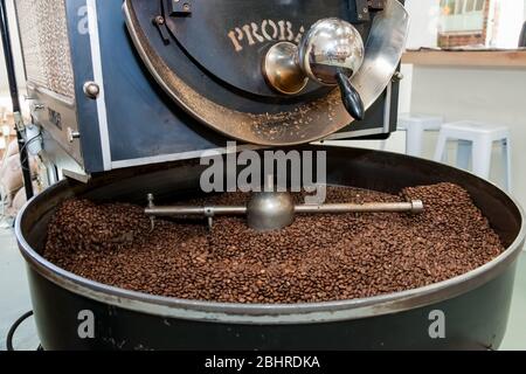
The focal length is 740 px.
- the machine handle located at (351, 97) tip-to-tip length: 0.1m.
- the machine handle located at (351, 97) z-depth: 1.4m.
